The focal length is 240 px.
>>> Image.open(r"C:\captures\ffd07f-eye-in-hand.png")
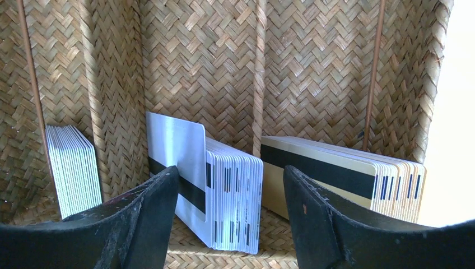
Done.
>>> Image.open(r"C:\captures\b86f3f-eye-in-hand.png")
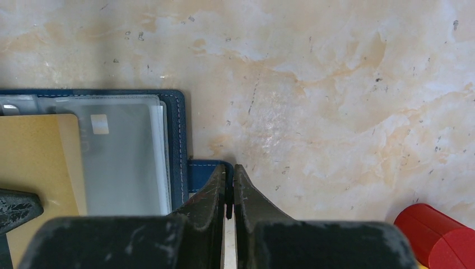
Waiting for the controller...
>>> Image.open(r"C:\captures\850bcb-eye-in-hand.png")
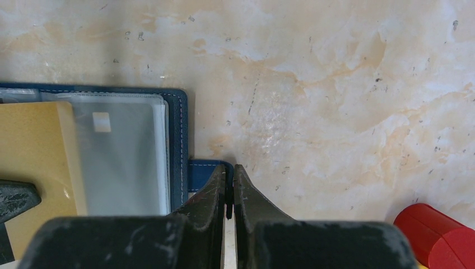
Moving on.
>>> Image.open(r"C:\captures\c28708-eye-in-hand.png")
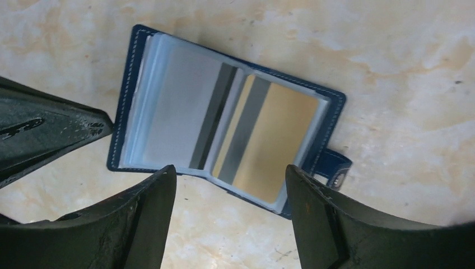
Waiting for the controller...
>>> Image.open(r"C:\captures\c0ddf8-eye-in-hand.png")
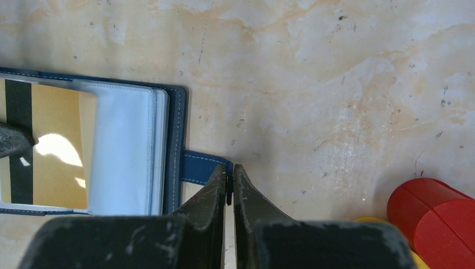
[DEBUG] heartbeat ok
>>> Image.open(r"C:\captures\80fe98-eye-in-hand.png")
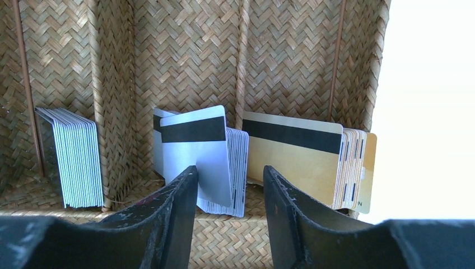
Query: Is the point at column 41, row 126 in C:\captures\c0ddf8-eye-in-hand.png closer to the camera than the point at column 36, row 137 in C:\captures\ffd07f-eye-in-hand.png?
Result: Yes
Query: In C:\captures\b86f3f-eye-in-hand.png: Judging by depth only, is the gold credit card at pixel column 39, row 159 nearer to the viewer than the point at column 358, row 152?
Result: Yes
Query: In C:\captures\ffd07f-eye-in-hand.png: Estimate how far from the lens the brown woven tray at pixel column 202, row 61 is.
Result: 17.5 cm
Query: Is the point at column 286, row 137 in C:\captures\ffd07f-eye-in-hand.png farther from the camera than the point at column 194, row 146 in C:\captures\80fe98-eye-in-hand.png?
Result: Yes
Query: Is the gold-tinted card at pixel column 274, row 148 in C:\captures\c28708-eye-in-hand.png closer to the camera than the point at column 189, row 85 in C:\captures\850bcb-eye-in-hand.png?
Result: No
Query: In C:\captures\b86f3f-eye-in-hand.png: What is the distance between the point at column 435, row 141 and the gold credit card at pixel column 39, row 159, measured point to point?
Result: 25.2 cm
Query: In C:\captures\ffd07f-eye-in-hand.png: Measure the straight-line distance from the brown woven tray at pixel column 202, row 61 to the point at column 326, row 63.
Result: 8.8 cm
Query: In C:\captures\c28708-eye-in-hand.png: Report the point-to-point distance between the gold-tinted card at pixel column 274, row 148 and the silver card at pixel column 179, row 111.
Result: 7.9 cm
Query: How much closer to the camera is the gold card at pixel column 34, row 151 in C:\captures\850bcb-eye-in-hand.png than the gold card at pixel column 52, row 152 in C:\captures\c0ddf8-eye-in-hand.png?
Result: 3.8 cm
